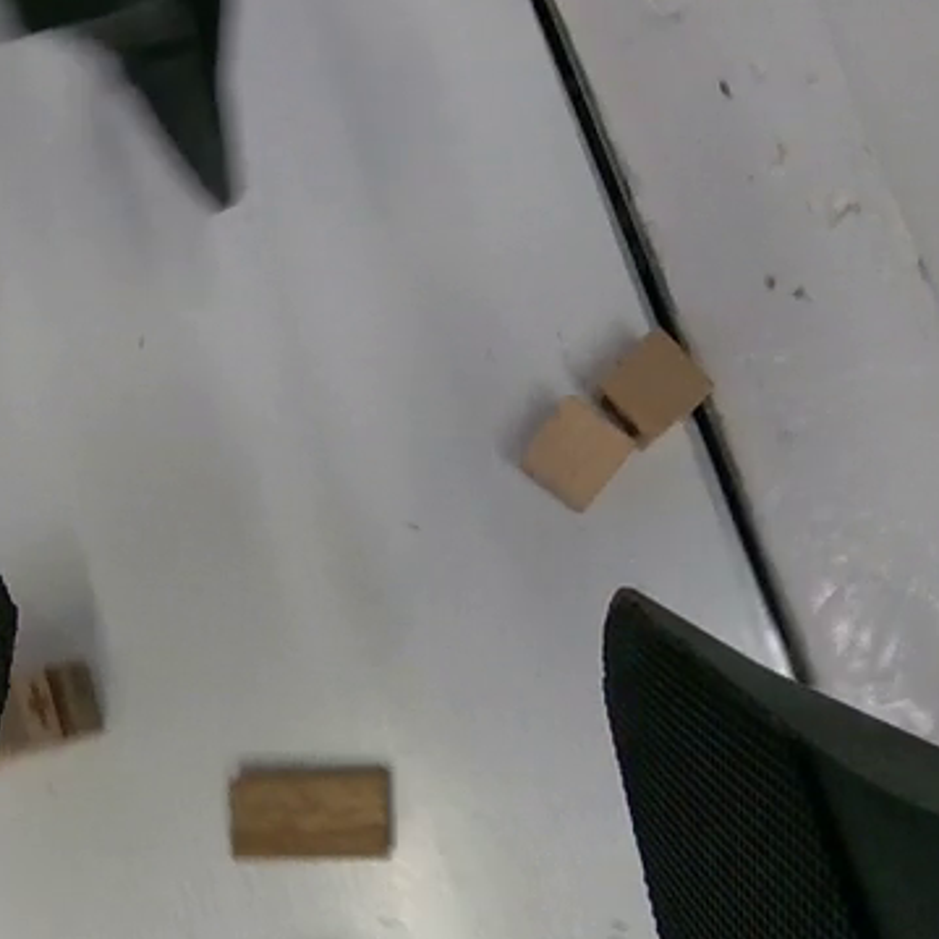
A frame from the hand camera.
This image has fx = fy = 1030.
Question: Should someone behind the camera, looking the same way, grab the tan cuboid with their left or right hand to avoid reaching across their body?
Answer: left

Question: To slide the tan cuboid horizontally in the image until it touches the small tan block located at (53, 704), which way does the tan cuboid move, right or left?
Answer: left

Question: With columns numbered from the right edge, is the column shift that would bring the small tan block located at (53, 704) to the centre negative or positive?
Answer: negative

